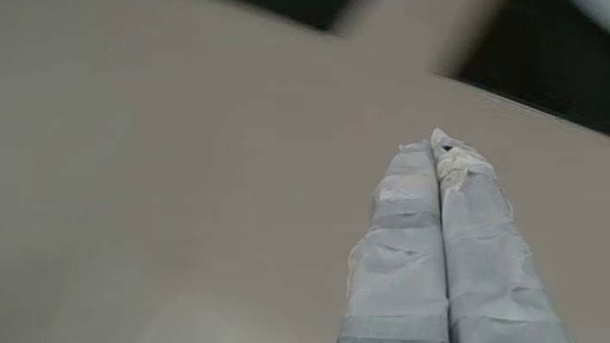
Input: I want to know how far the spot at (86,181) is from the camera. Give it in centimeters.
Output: 35 cm.
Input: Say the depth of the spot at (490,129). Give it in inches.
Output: 12 in.
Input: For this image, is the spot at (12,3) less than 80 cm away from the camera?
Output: Yes.
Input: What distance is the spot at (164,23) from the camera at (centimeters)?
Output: 41 cm.
